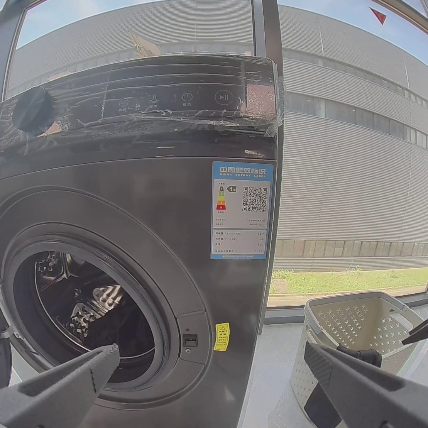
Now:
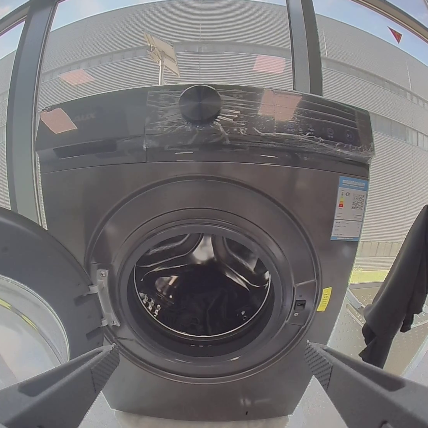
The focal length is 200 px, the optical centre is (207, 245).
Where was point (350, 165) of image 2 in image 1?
[232, 142]
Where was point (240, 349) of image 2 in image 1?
[133, 381]
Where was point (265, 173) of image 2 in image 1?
[99, 174]
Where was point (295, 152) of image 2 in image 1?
[132, 138]
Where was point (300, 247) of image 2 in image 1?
[168, 269]
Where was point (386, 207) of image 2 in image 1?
[369, 205]
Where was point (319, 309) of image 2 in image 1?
[217, 348]
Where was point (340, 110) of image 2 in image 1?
[212, 65]
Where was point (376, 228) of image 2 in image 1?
[358, 229]
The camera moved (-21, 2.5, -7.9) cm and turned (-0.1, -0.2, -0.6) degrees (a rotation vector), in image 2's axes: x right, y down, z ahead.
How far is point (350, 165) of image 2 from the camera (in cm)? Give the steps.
Match in image 1: (232, 142)
Lens distortion: too large to triangulate
Depth by eye: about 27.6 cm
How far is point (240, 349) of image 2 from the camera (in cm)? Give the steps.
Match in image 1: (133, 381)
Lens distortion: too large to triangulate
Depth by eye: about 40.1 cm
